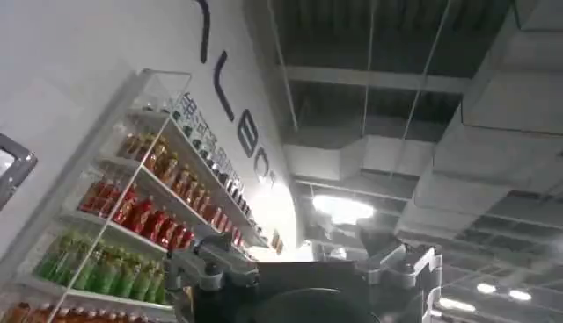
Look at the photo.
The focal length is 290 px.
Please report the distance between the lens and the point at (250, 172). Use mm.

From the viewpoint of this photo, the point at (250, 172) is 3303 millimeters away.

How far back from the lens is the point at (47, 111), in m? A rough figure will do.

Looking through the camera, the point at (47, 111) is about 1.24 meters away.

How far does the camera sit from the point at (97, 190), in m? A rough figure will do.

The estimated depth of the point at (97, 190) from the camera is 1.39 meters.

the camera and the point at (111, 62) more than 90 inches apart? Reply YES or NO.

NO

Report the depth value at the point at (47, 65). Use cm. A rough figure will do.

The point at (47, 65) has a depth from the camera of 122 centimeters.

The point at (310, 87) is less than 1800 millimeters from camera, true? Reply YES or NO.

NO

